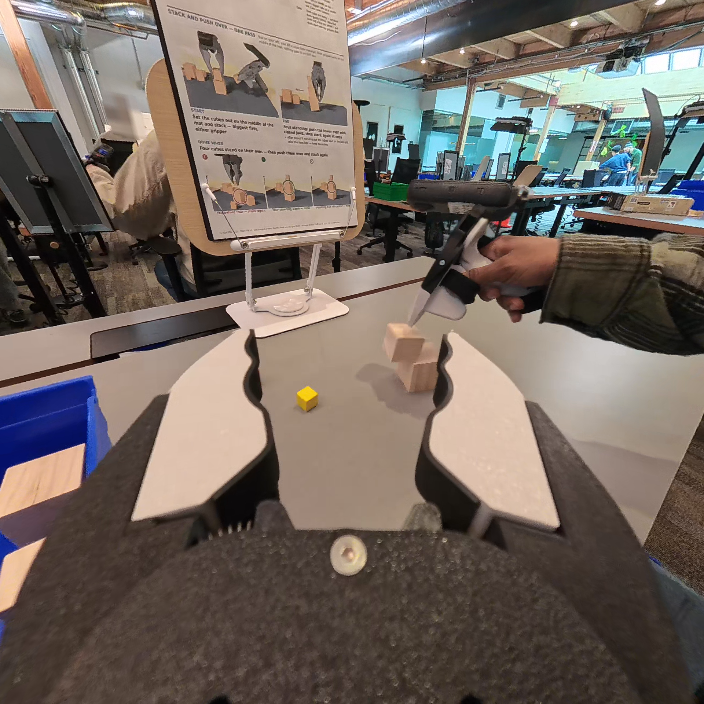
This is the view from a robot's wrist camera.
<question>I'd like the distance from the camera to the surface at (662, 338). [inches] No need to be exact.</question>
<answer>10 inches</answer>
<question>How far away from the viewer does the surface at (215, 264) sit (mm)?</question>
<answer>1211 millimeters</answer>
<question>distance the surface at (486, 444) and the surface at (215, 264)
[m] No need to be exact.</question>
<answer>1.34 meters</answer>
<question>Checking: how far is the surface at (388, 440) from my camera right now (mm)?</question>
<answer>350 millimeters</answer>
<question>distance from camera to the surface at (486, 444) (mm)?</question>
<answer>74 millimeters</answer>
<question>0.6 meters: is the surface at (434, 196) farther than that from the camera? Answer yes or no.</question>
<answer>no</answer>
